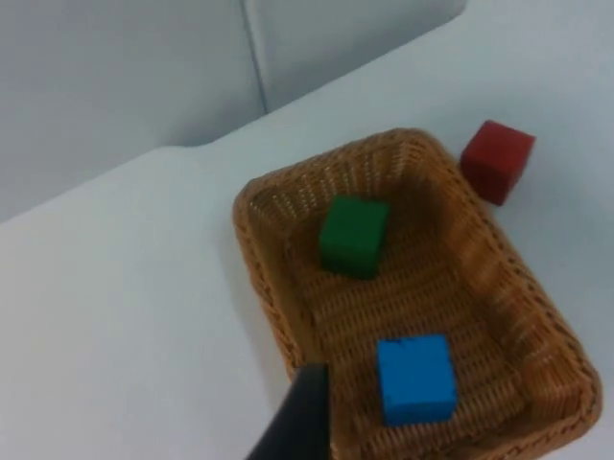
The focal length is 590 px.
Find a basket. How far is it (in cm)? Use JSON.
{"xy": [264, 205], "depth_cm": 52.5}
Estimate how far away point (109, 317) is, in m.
0.541
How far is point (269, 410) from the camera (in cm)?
48.0
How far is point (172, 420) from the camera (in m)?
0.484
